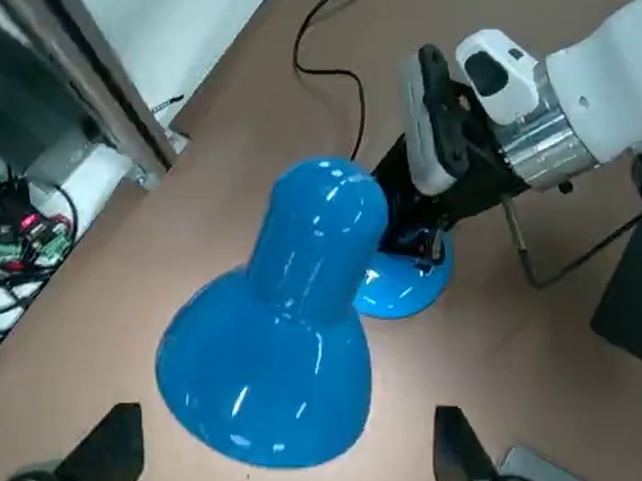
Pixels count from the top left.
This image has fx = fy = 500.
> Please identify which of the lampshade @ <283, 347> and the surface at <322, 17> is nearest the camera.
lampshade @ <283, 347>
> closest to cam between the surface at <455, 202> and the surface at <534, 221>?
surface at <455, 202>
